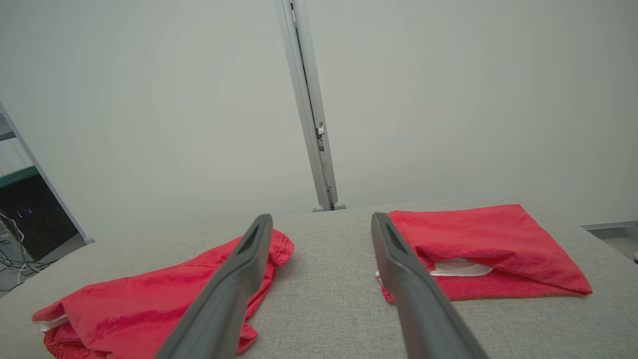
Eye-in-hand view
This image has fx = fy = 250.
Question: Locate a crumpled garment with one point.
Answer: x=150, y=294

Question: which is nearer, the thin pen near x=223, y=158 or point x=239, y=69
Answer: thin pen not visible

Question: Give a pixel on a folded garment, and its distance along the optical axis in centimeters.
Answer: x=483, y=249, 25.1 cm

